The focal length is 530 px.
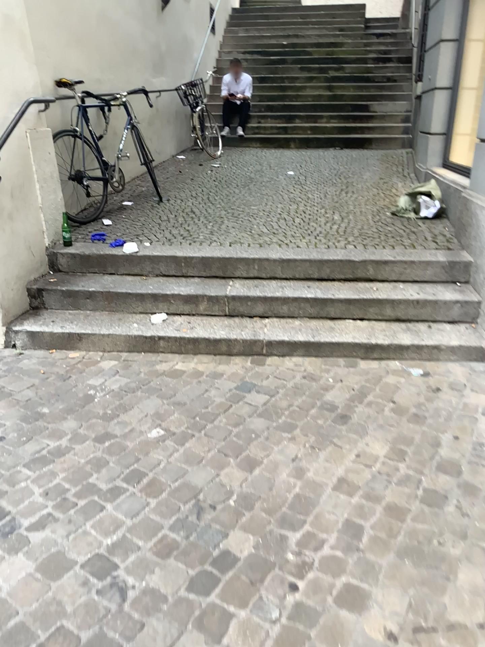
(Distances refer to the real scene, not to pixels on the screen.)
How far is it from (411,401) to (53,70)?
320 cm

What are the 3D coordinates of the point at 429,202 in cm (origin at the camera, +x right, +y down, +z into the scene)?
(151, -91, 427)

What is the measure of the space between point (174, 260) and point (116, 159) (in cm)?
172

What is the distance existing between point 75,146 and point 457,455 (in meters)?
3.38

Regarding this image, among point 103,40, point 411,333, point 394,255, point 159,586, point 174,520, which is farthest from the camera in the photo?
point 103,40

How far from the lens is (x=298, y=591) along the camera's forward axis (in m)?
1.54

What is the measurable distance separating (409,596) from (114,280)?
8.00 feet

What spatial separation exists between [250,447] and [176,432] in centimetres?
33

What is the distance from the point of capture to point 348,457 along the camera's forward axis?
2105 millimetres

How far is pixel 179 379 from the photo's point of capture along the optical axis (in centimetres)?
273

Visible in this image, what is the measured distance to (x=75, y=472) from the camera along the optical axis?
2.04 meters

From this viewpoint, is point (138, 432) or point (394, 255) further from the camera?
point (394, 255)

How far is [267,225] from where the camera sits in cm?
418

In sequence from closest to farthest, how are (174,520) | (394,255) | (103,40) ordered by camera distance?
(174,520), (394,255), (103,40)

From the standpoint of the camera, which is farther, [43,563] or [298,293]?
[298,293]

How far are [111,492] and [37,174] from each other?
7.24 ft

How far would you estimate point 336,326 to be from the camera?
3014 millimetres

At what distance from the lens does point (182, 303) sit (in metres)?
3.22

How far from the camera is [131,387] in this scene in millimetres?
2658

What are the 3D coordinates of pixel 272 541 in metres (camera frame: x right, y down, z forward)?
(0.10, 0.72, 1.71)

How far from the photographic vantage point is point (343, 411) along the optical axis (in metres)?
2.43

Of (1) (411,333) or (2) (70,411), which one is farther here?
(1) (411,333)

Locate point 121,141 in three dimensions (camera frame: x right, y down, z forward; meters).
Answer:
(-1.05, -1.53, 4.67)
